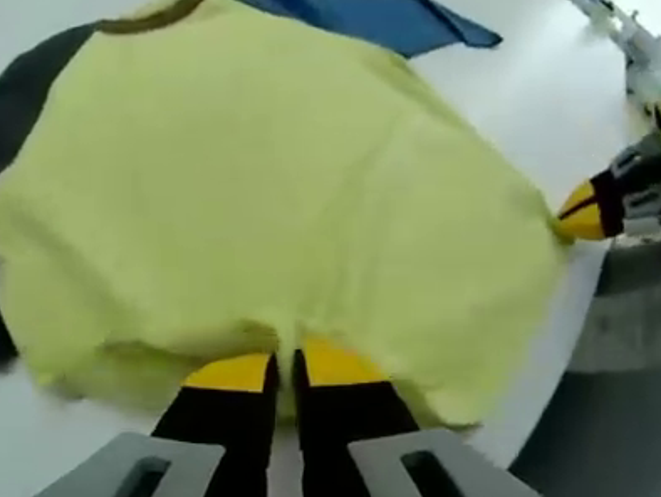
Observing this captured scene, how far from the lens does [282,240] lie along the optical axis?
19.1 centimetres

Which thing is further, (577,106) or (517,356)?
(577,106)

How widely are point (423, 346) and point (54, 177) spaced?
0.230 m

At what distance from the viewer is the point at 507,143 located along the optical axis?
30.2 cm

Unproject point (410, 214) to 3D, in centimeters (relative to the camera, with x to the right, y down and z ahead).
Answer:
(5.2, -2.1, 22.6)

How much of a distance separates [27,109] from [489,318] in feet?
1.119

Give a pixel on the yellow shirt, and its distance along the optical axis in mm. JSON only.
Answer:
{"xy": [244, 188], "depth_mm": 197}

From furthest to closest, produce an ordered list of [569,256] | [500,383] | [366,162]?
[569,256]
[366,162]
[500,383]

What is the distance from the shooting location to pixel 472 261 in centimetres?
22.5

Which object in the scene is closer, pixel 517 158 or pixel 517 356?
pixel 517 356

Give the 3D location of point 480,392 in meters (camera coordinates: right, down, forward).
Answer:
(0.091, 0.089, 0.190)

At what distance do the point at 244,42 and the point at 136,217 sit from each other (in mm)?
177

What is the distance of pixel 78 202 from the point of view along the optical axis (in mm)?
156

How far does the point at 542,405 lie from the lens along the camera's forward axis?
0.198 metres

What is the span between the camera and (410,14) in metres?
0.372

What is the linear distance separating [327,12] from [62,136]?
0.934ft

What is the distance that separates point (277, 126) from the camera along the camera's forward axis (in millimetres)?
224

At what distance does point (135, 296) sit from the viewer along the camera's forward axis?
14.8 cm
